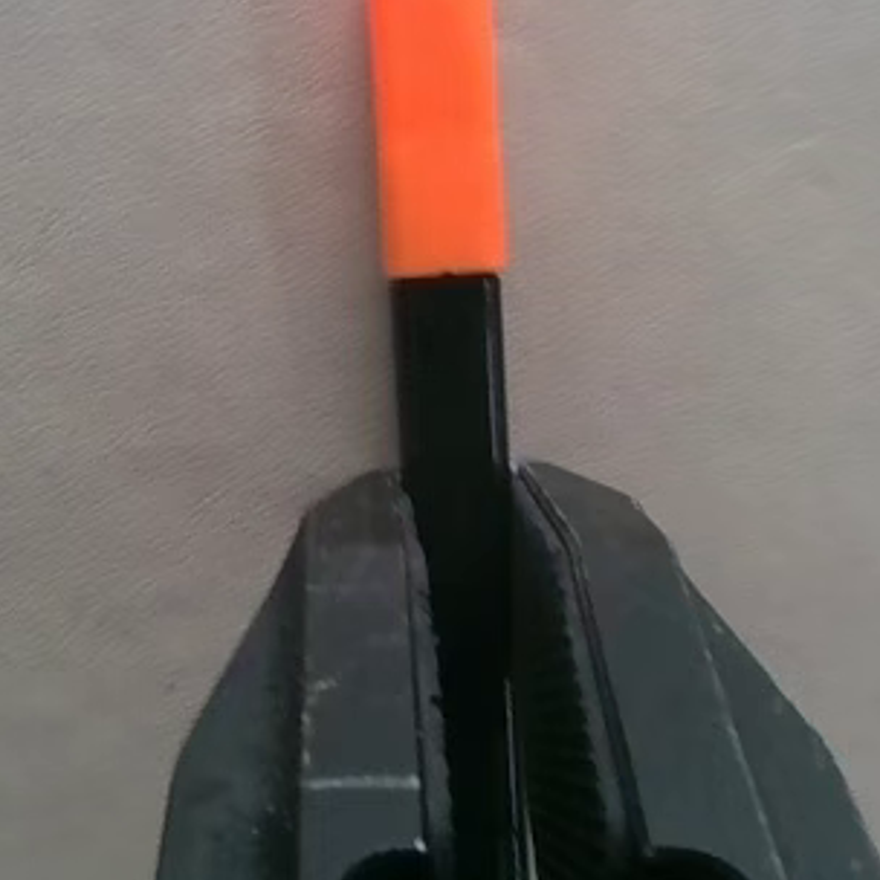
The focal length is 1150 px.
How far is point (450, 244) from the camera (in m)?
0.10
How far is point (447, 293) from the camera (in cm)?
9.7
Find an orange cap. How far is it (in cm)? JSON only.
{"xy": [432, 65], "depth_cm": 9.7}
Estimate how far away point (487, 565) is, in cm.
9.1
